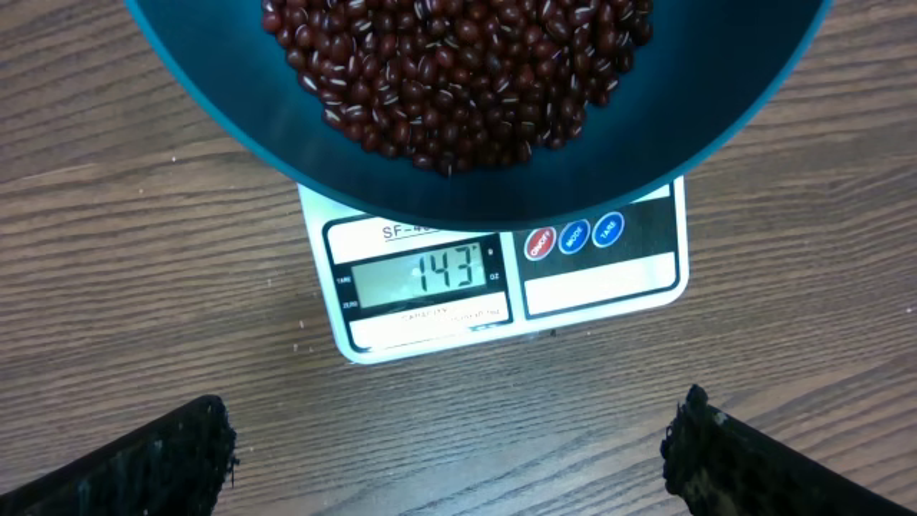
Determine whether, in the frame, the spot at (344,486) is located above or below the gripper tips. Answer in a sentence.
The spot at (344,486) appears below the gripper tips in the frame.
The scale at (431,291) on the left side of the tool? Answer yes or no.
yes
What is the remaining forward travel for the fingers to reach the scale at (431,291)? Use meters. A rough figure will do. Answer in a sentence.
For the fingertips to be even with the scale at (431,291), the arm must advance 0.09 meters.
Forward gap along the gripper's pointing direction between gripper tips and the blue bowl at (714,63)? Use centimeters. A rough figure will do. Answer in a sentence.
Ignoring sideways offset, the blue bowl at (714,63) is ahead of the fingertips along the tool axis by 7 centimeters.
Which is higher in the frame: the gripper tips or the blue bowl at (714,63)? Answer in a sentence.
The blue bowl at (714,63) is higher in the frame.
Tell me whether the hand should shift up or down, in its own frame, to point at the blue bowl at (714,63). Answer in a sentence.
For pointing at the blue bowl at (714,63), the required vertical shift in the gripper's frame is up.
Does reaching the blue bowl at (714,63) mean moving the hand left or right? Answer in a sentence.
With the gripper as reference, the blue bowl at (714,63) sits to the right.
